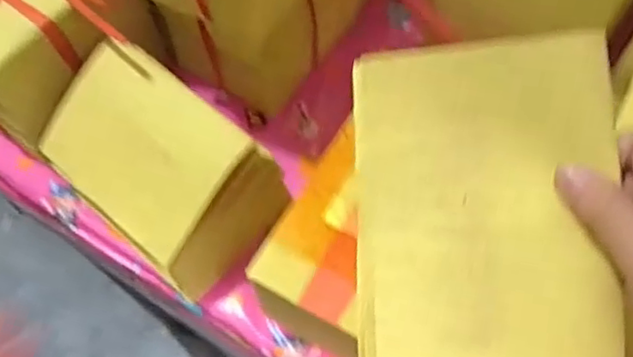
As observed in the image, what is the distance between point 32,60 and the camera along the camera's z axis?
49.9 centimetres

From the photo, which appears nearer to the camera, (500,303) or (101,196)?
(500,303)

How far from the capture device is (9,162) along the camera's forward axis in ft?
1.932

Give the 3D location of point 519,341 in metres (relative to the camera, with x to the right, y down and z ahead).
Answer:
(0.091, 0.073, 0.279)

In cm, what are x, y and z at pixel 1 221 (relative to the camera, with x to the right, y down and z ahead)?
(-68.6, 9.4, 137.6)

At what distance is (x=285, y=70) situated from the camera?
1.880 feet

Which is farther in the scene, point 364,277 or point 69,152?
point 69,152

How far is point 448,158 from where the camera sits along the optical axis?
0.980 ft

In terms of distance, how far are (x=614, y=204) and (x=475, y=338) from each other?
0.278 ft

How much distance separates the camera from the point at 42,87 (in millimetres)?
513

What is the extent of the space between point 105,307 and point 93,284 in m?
0.053

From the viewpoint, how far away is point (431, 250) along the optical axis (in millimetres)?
297

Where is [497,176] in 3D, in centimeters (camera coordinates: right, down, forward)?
(8.5, -0.1, 29.2)

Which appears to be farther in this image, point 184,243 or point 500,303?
point 184,243

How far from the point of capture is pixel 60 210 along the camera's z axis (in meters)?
0.568

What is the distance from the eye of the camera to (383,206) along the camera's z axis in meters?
0.305

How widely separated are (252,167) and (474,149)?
21.6 cm

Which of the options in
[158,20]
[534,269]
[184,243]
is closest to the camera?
[534,269]

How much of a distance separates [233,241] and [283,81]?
0.540 feet

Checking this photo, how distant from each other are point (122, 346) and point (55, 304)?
16.3 centimetres

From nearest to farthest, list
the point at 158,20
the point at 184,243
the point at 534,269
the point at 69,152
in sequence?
1. the point at 534,269
2. the point at 184,243
3. the point at 69,152
4. the point at 158,20

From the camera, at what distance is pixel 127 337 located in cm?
122.6

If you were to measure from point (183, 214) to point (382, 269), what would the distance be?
8.50 inches
